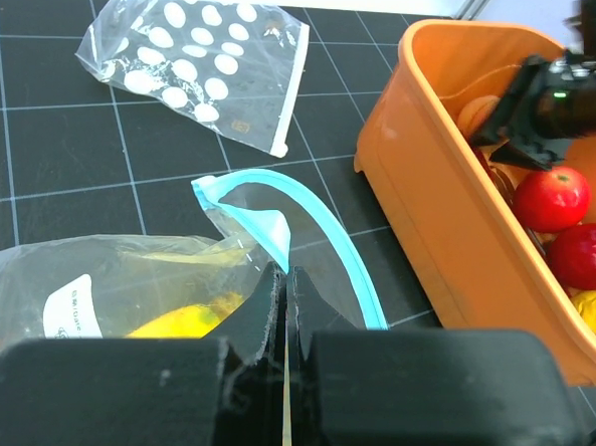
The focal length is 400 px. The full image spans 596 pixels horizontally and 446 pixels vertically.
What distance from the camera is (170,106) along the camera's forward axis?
449mm

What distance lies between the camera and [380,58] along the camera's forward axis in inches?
25.41

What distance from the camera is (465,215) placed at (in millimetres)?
352

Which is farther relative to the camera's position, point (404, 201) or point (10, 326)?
point (404, 201)

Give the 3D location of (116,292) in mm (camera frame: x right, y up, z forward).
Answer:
(-155, -59, 332)

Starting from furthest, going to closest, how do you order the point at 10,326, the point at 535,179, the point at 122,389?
1. the point at 535,179
2. the point at 10,326
3. the point at 122,389

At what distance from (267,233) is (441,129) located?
25.8cm

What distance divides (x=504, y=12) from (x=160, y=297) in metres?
0.821

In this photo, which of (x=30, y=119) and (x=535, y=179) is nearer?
(x=30, y=119)

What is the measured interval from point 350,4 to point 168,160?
1.558 ft

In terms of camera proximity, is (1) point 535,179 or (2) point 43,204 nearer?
(2) point 43,204

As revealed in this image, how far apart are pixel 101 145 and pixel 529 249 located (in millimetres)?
410

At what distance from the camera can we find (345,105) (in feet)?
1.835

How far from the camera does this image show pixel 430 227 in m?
0.399

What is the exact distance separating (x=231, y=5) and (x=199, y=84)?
167mm

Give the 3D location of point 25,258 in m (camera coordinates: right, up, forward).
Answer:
(-0.232, -0.030, 0.331)

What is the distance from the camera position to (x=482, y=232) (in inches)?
13.38

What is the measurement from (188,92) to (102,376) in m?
0.477

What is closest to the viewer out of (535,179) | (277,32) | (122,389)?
(122,389)

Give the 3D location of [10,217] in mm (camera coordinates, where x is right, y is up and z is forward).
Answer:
(-255, 5, 345)

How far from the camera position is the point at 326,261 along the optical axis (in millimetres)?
423

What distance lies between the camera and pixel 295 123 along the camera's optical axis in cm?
51.2

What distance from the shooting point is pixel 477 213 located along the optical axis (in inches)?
13.39
